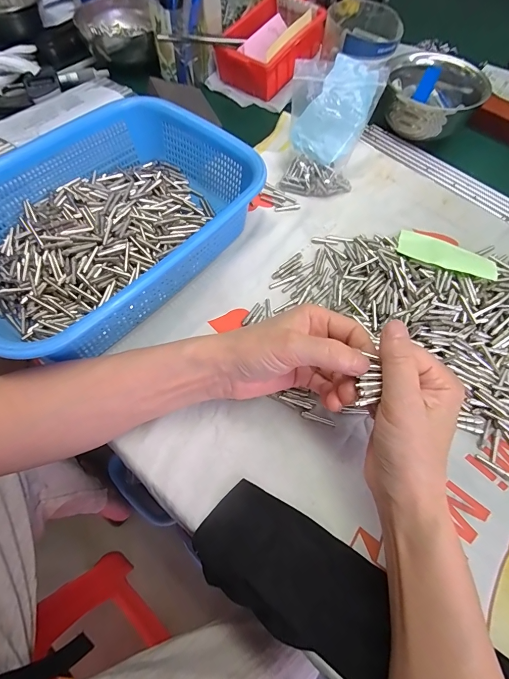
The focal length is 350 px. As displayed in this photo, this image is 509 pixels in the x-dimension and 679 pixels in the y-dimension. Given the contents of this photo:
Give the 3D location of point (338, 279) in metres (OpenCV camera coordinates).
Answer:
(0.085, -0.061, 0.358)

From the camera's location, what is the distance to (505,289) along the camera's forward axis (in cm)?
33.8

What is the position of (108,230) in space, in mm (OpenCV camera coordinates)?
(-146, -109, 350)

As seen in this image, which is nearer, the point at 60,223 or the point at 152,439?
the point at 152,439

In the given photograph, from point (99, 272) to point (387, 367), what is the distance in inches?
10.76

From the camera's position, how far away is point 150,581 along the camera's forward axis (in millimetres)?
851

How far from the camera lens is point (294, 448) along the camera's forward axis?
0.922 ft

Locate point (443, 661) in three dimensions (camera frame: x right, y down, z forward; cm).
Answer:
(9.5, 16.2, 17.7)

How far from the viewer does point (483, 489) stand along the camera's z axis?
0.270 meters

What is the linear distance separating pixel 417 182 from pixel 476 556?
38.5 centimetres

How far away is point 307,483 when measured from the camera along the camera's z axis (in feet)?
0.881

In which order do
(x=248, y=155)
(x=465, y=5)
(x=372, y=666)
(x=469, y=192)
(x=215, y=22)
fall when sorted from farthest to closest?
1. (x=465, y=5)
2. (x=215, y=22)
3. (x=469, y=192)
4. (x=248, y=155)
5. (x=372, y=666)

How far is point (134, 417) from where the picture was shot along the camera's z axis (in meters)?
0.264

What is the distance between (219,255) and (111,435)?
203 mm

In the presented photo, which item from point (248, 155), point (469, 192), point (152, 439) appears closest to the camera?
point (152, 439)

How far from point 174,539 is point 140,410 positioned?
0.797 meters

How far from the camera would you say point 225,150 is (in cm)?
36.6

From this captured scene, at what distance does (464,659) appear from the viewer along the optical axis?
17.4 cm

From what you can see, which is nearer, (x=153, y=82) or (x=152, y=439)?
(x=152, y=439)

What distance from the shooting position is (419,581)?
7.60 inches

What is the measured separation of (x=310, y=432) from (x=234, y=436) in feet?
0.204

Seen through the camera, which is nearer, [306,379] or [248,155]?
[306,379]

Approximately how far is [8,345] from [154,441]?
0.123 metres
